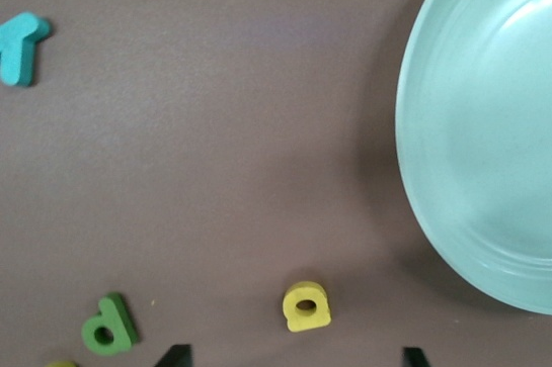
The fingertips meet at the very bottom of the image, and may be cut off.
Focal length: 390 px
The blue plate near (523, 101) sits 161 millimeters from the gripper's fingertips.
